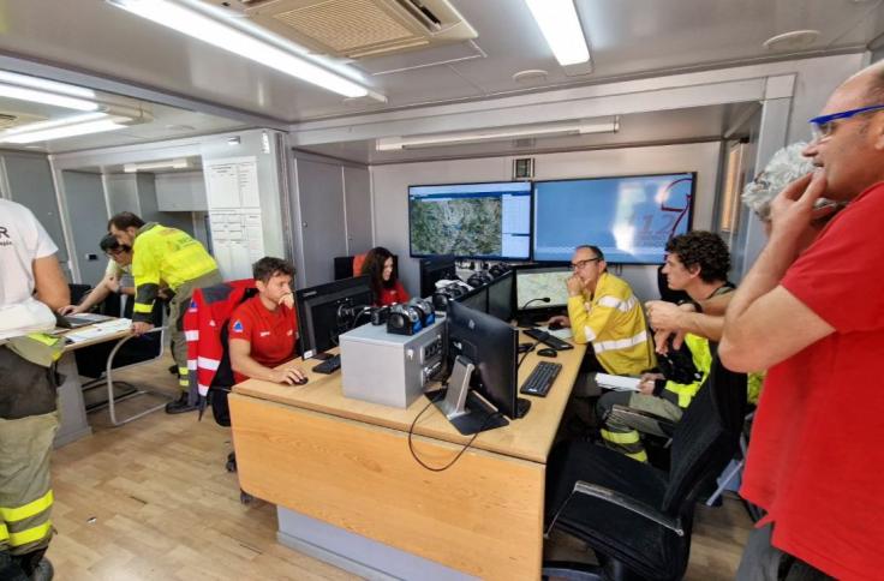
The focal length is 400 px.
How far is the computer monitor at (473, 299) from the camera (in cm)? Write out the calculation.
Edges: (455, 300), (488, 300)
Actual span: about 17.5 cm
Span in pixels = 488 - 455 = 33 px
Depth = focal length * actual span / span in pixels = 400 * 17.5 / 33 = 212.1 cm
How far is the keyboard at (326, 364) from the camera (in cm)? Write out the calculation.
Edges: (312, 371), (340, 355)
Actual span: about 16.0 cm
Span in pixels = sqrt((340 - 312)^2 + (371 - 355)^2) = 32 px
Depth = focal length * actual span / span in pixels = 400 * 16.0 / 32 = 200.0 cm
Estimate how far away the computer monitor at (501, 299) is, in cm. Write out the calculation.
Edges: (509, 271), (509, 322)
Actual span: about 34.7 cm
Span in pixels = 322 - 271 = 51 px
Depth = focal length * actual span / span in pixels = 400 * 34.7 / 51 = 272.2 cm
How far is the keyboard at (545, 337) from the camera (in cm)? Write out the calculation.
Edges: (525, 328), (569, 349)
Actual span: about 30.4 cm
Span in pixels = sqrt((569 - 525)^2 + (349 - 328)^2) = 49 px
Depth = focal length * actual span / span in pixels = 400 * 30.4 / 49 = 248.2 cm
